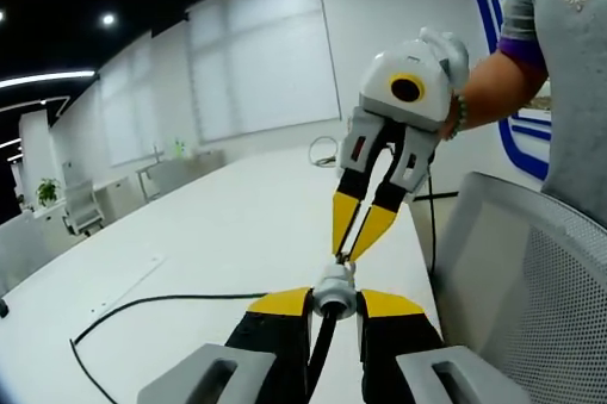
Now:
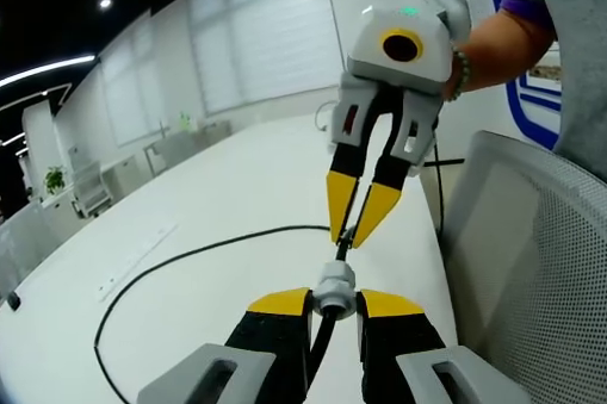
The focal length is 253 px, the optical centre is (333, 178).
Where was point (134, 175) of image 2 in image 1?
[126, 198]
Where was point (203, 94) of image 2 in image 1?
[198, 122]
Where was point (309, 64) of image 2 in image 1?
[304, 98]
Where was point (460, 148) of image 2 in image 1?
[453, 183]
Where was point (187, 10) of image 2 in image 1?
[187, 34]
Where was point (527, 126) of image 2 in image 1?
[519, 157]
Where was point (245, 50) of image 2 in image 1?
[241, 80]
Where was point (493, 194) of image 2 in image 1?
[484, 232]
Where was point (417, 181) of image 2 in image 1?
[410, 219]
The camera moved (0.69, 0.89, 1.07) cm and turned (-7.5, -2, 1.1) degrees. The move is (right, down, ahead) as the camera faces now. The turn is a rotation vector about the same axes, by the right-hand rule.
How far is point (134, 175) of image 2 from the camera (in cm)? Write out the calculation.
In image 1: (126, 198)
Lens distortion: too large to triangulate
Depth by eye ≈ 257.5 cm
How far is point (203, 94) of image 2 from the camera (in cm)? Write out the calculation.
In image 1: (198, 122)
Lens distortion: too large to triangulate
Depth by eye ≈ 248.7 cm
